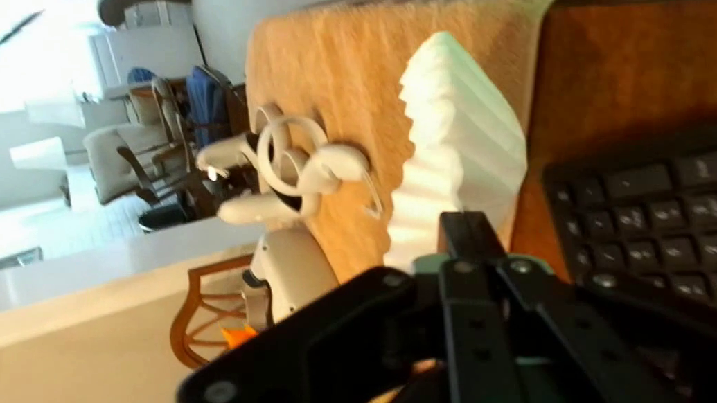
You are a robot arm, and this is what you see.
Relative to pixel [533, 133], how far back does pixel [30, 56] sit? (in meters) about 3.93 meters
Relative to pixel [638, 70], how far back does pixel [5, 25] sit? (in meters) about 3.85 meters
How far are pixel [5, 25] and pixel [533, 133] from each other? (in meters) about 4.99 meters
